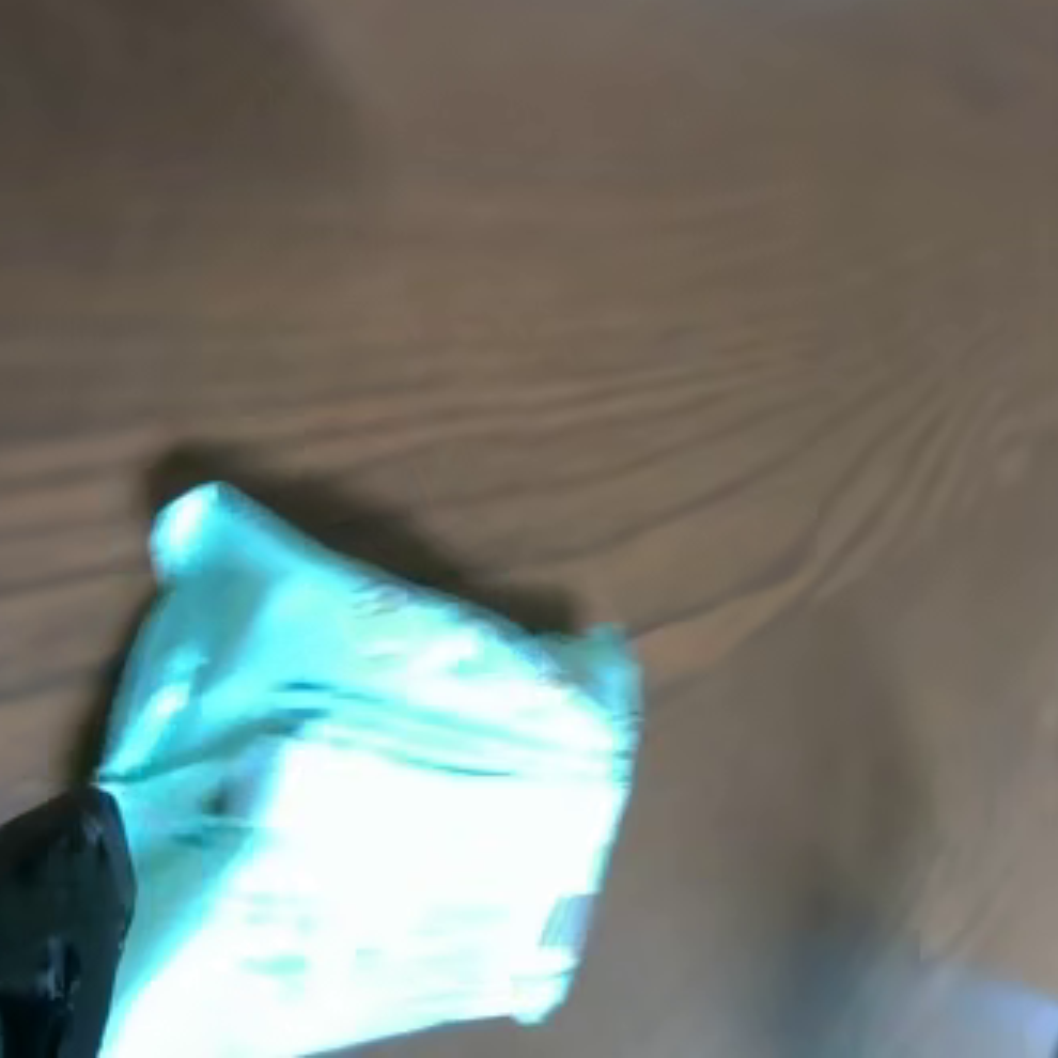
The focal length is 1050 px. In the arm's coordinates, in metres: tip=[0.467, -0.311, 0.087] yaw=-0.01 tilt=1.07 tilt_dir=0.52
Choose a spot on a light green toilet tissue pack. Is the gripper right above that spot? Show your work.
Light green toilet tissue pack: pixel (367, 767)
Going straight down, the gripper lands at: (83, 725)
Error right in the image ≈ 0.028 m
Error up in the image ≈ -0.008 m
Image right, in the arm's axes = (cos(yaw), sin(yaw)) = (cos(-0.01), sin(-0.01)) = (1.000, -0.010)
Image up, in the arm's axes = (-sin(yaw), cos(yaw)) = (0.010, 1.000)
Move = error right × image right + error up × image up = 0.028 × (1.000, -0.010) + (-0.008) × (0.010, 1.000) = (0.028, -0.008) m
Target = tip + move = (0.467, -0.311) + (0.028, -0.008) = (0.495, -0.319) m
Distance to move = √(0.028² + (-0.008)²) = 0.029 m
Lined up (within 0.02 m)? 0.029 ≥ 0.02, so no
